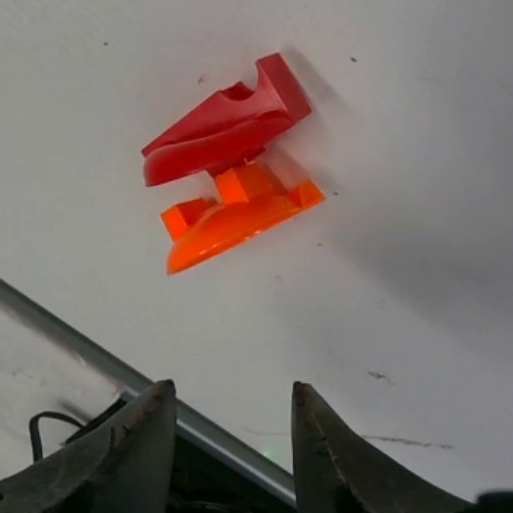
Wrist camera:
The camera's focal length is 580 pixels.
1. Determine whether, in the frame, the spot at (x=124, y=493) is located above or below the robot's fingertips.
below
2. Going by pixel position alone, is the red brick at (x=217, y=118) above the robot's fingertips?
yes
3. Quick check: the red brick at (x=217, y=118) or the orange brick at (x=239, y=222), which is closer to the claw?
the orange brick
